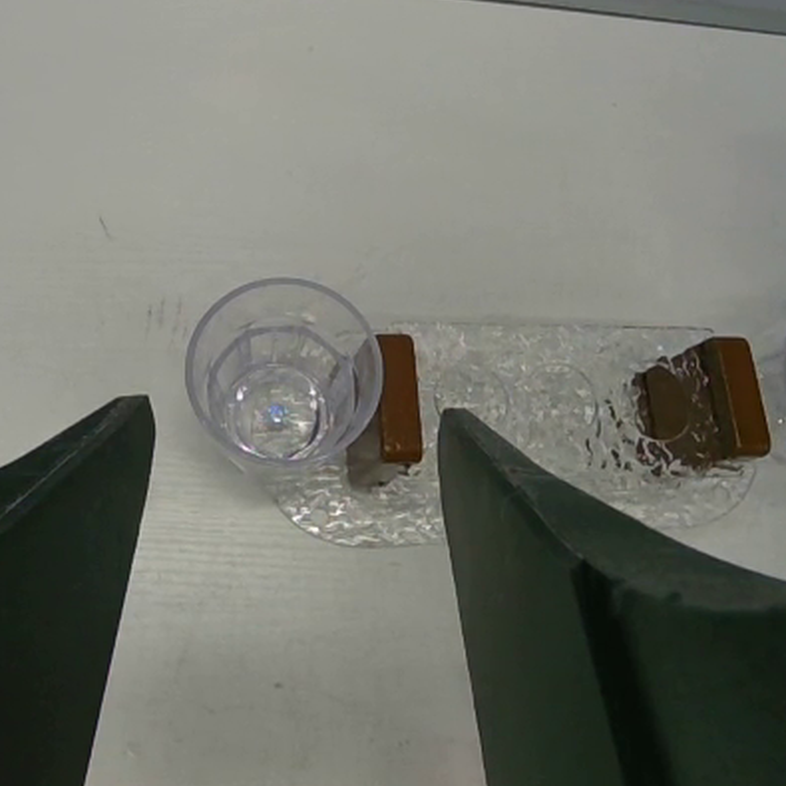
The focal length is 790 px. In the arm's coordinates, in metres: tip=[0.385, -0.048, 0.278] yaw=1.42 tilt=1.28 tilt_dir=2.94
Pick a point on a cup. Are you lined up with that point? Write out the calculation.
Cup: pixel (285, 371)
Spot straight below the gripper: (228, 561)
Error right in the image ≈ 0.024 m
Error up in the image ≈ 0.099 m
Image right, in the arm's axes = (cos(yaw), sin(yaw)) = (cos(1.42), sin(1.42)) = (0.150, 0.989)
Image up, in the arm's axes = (-sin(yaw), cos(yaw)) = (-0.989, 0.150)
Move = error right × image right + error up × image up = 0.024 × (0.150, 0.989) + 0.099 × (-0.989, 0.150) = (-0.094, 0.039) m
Goal = tip + move = (0.385, -0.048) + (-0.094, 0.039) = (0.291, -0.009) m
Length of the move = √((-0.094)² + 0.039²) = 0.102 m
Lined up (within 0.02 m)? 0.102 ≥ 0.02, so no
